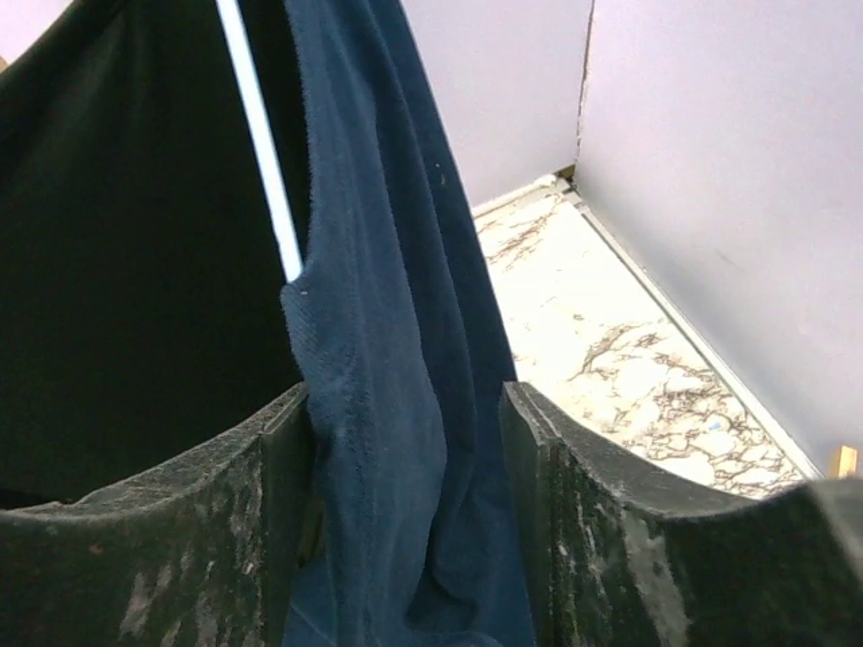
How distant is the navy cloth near (x=399, y=344) from the gripper fingertips, in centimetres?
3.0 centimeters
What's the horizontal offset of the black t-shirt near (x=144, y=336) from the tool tip in this view, in centimetres?
left 15.5 centimeters
If we only count the gripper's forward direction, how far is the black t-shirt from the fingertips, in centimetres?
10.6 centimeters
